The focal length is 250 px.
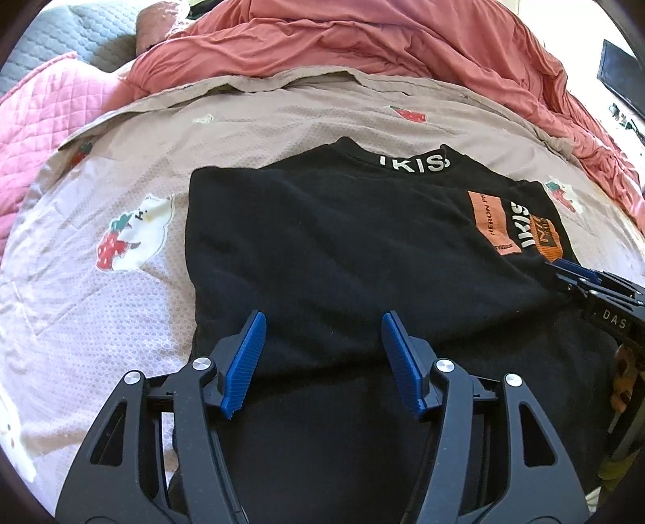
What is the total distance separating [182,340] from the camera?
128mm

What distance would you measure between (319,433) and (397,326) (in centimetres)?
6.0

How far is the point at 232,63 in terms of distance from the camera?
34.6cm

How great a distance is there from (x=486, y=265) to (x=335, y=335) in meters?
0.117

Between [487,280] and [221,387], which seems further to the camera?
[487,280]

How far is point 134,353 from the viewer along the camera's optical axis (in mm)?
116

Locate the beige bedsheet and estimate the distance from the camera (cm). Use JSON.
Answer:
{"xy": [250, 117], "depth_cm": 29.5}

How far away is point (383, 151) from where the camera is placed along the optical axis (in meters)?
0.255

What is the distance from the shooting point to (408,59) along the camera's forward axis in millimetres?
413

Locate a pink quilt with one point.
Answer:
(48, 105)

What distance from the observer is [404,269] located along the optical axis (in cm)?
13.6

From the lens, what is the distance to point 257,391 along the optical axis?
4.07 inches

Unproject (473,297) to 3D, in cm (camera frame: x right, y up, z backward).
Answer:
(9.0, -2.3, -12.6)

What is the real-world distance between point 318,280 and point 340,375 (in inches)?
1.92

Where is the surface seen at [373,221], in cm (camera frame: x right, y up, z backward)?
(3.3, 2.3, -15.7)

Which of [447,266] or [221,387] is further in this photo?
[447,266]

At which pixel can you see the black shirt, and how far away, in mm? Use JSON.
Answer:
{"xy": [343, 242], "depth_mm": 142}

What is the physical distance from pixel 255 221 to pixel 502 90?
0.649 meters

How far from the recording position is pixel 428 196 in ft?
0.609

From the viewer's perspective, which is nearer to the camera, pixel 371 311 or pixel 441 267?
pixel 371 311
